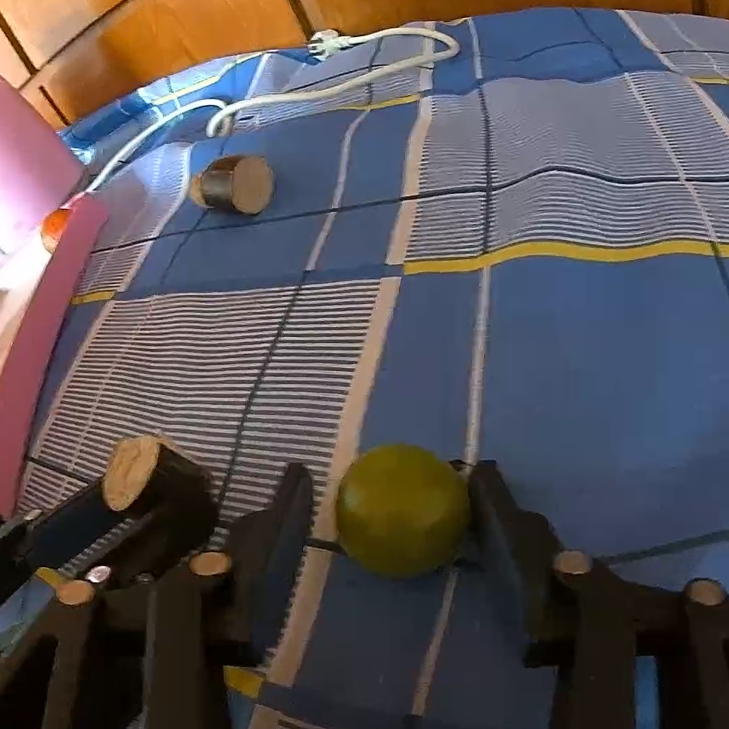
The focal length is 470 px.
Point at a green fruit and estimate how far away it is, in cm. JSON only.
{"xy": [400, 503], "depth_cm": 10.0}
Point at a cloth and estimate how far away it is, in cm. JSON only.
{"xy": [683, 270], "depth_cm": 14.0}
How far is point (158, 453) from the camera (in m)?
0.13
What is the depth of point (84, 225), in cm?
28.5
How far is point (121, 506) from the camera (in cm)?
12.6
